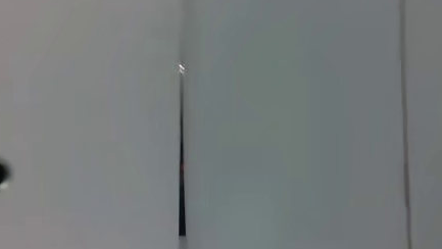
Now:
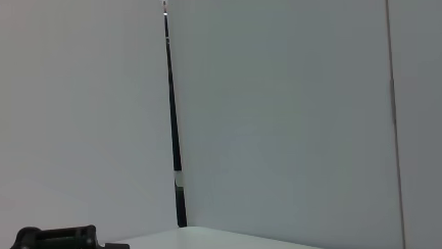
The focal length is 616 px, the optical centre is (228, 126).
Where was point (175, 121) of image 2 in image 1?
[180, 187]
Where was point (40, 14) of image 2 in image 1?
[56, 79]
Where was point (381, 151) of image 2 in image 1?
[390, 227]
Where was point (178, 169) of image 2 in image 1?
[182, 235]
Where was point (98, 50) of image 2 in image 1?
[110, 115]
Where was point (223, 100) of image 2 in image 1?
[230, 168]
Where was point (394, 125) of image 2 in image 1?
[404, 201]
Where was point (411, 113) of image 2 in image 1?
[421, 191]
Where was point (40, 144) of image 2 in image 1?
[47, 206]
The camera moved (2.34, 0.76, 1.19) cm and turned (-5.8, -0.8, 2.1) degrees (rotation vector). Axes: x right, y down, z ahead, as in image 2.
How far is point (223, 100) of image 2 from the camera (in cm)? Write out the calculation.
Same point in image 1: (230, 168)
Lens distortion: small
Corrected for the turn = (230, 168) rotated by (5.8, 0.8, -2.1) degrees = (239, 105)
Shift in x = 239 - 223 = 16 px
Pixels from centre = 239 - 228 = 11 px
Depth = (focal length · move right - pixels from centre · move ahead) / shift = (616 · 2.34 - 11 · 1.19) / 16 = (1441.44 - 13.09) / 16 = 1428.35 / 16 = 89.3 cm
